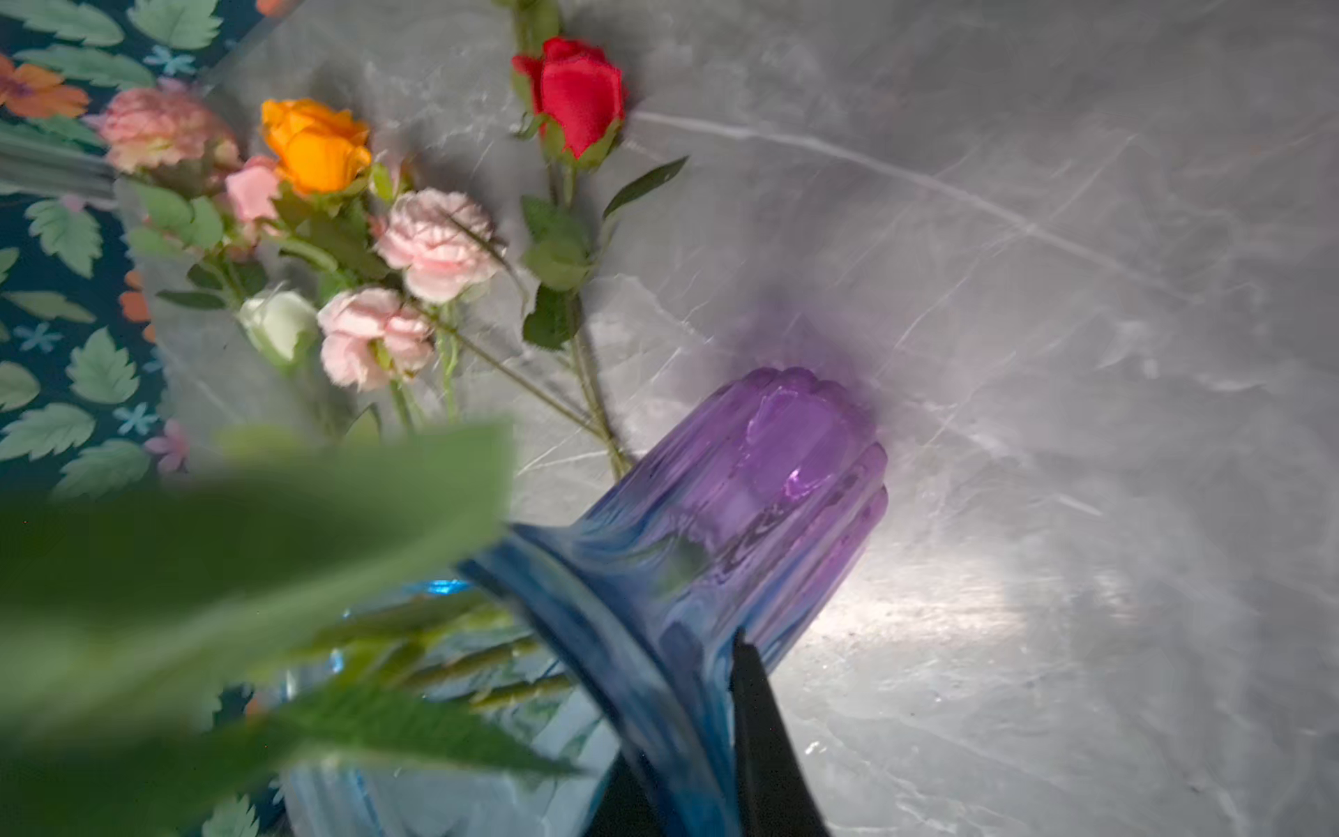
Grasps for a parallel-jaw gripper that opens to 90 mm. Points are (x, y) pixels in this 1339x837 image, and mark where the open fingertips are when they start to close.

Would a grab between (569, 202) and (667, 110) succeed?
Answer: No

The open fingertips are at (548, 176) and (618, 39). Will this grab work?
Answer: Yes

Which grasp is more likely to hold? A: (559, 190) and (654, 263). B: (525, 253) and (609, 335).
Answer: B

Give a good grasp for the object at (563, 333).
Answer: [[527, 285], [624, 285]]

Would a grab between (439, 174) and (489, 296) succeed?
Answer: Yes

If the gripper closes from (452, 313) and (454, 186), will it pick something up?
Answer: Yes

